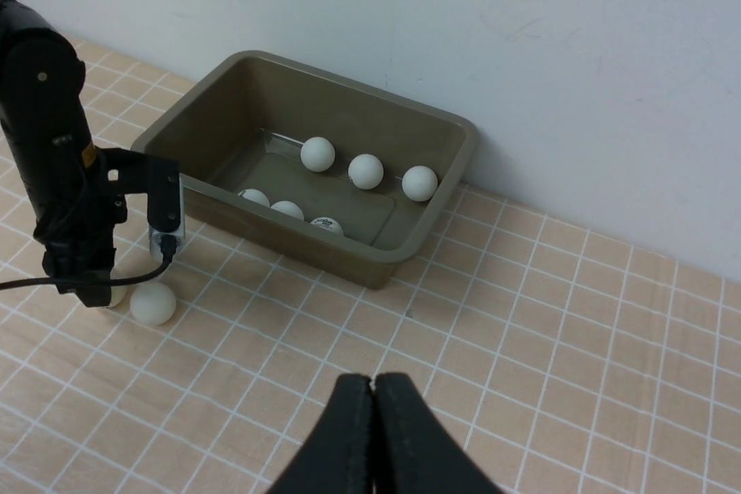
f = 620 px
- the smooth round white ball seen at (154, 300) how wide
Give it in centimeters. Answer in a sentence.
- From the image, the width of the smooth round white ball seen at (154, 300) is estimated at 4.0 centimeters.
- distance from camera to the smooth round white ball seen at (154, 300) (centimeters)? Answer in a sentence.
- Along the camera's viewing axis, the smooth round white ball seen at (154, 300) is 57.4 centimeters out.
